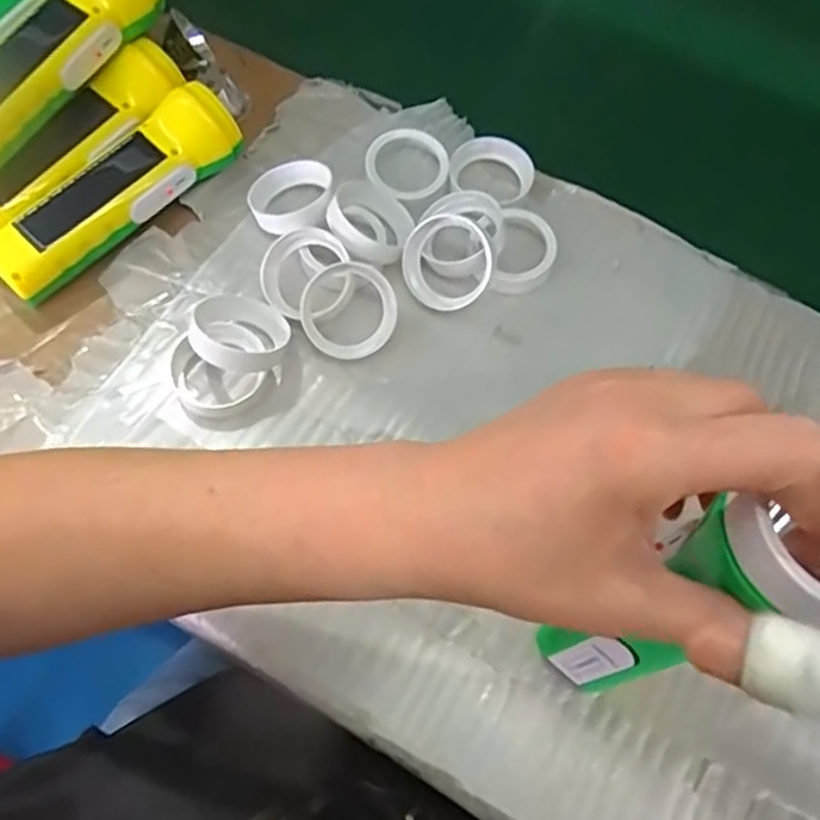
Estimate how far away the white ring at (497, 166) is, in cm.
46.4
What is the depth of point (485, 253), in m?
0.41
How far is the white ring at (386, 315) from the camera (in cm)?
40.8
